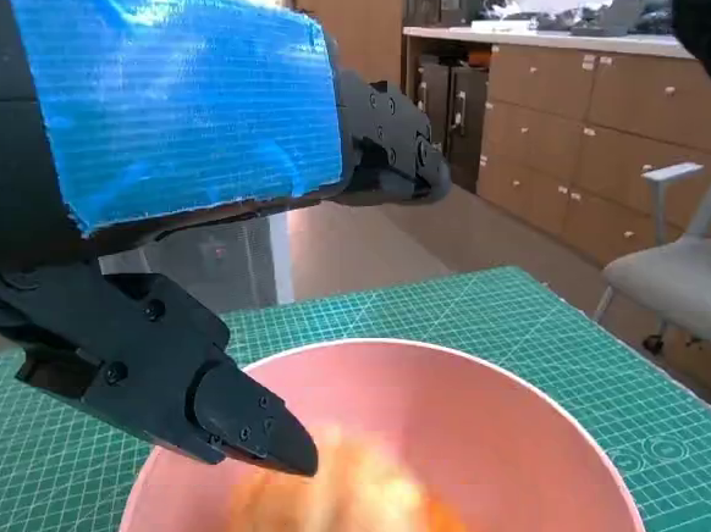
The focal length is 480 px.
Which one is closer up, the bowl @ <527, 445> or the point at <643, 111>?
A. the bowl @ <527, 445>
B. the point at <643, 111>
A.
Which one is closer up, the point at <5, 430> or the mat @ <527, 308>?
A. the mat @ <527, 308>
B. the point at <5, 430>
B.
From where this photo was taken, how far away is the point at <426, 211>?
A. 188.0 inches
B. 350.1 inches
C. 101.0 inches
C.
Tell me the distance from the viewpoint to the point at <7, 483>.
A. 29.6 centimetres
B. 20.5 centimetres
A.
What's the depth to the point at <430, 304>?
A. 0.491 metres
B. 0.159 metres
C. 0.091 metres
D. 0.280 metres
A.
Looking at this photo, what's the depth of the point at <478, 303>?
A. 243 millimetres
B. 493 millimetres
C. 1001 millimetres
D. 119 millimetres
B.
